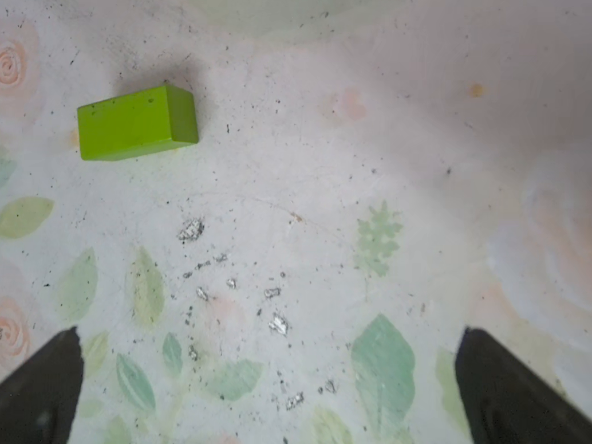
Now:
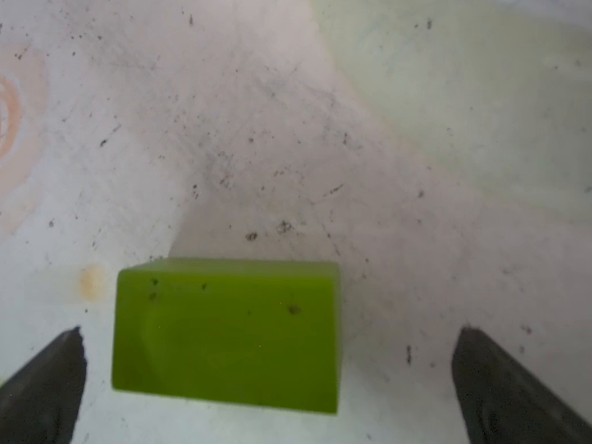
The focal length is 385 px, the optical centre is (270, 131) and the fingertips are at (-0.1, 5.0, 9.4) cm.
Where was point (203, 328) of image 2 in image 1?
[115, 119]
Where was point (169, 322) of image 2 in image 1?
[101, 122]
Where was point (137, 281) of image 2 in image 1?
[85, 109]
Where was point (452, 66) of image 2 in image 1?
out of view
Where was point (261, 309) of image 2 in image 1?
[138, 104]
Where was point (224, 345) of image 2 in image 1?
[124, 123]
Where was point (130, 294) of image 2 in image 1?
[83, 115]
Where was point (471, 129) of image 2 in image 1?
[247, 9]
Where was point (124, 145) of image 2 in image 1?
[82, 61]
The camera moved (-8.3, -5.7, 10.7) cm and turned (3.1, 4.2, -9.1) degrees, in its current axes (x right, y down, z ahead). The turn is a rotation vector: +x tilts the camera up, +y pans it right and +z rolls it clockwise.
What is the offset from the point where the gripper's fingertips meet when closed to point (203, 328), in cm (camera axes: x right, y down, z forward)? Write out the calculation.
In image 1: (115, 119)
Lens distortion: small
Without the rotation = (115, 119) rotated by (-3.1, -4.2, 9.1) degrees = (84, 112)
Disparity in y = 112 - 328 = -216 px
Pixels from centre = 112 - 131 = -19 px
Depth = (focal length × move down - pixels from centre × move ahead) / disparity = (385 × (-5.7) - (-19) × 10.7) / (-216) = (-2194.5 - (-203.3)) / (-216) = -1991.2 / (-216) = 9.2 cm
Right of the camera ≈ -1.6 cm
Down from the camera ≈ 4.4 cm
Offset = (right, down, depth) - fingertips = (-1.6, 4.4, 9.2) - (-0.1, 5.0, 9.4) = (-1.5, -0.6, -0.2) cm
Is that point where the fingertips would close? yes
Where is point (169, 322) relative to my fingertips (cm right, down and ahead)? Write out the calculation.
In image 1: (101, 122)
Lens distortion: small
Without the rotation = (101, 122) rotated by (-3.1, -4.2, 9.1) degrees = (69, 113)
Disparity in y = 113 - 322 = -209 px
Pixels from centre = 113 - 131 = -18 px
Depth = (focal length × move down - pixels from centre × move ahead) / disparity = (385 × (-5.7) - (-18) × 10.7) / (-209) = (-2194.5 - (-192.6)) / (-209) = -2001.9 / (-209) = 9.6 cm
Right of the camera ≈ -2.5 cm
Down from the camera ≈ 4.4 cm
Offset = (right, down, depth) - fingertips = (-2.5, 4.4, 9.6) - (-0.1, 5.0, 9.4) = (-2.4, -0.6, 0.2) cm
Is that point where the fingertips would close? maybe
